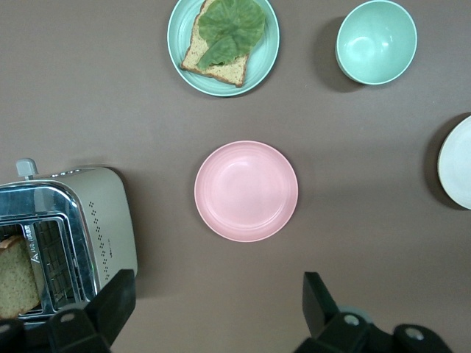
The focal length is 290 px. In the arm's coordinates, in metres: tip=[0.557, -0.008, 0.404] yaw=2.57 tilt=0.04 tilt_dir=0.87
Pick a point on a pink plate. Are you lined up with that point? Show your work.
Pink plate: at (246, 190)
Where the gripper would land: (233, 185)
Error right in the picture: about 0.025 m
Error up in the picture: about -0.009 m
Picture right, in the arm's axes = (cos(yaw), sin(yaw)) = (cos(2.57), sin(2.57)) = (-0.841, 0.541)
Picture up, in the arm's axes = (-sin(yaw), cos(yaw)) = (-0.541, -0.841)
Move = error right * picture right + error up * picture up = 0.025 * (-0.841, 0.541) + (-0.009) * (-0.541, -0.841) = (-0.016, 0.021) m
New position = tip + move = (0.557, -0.008) + (-0.016, 0.021) = (0.541, 0.013) m
Distance to move = sqrt((-0.016)^2 + 0.021^2) = 0.026 m
Lined up (within 0.02 m)? 0.026 >= 0.02, so no
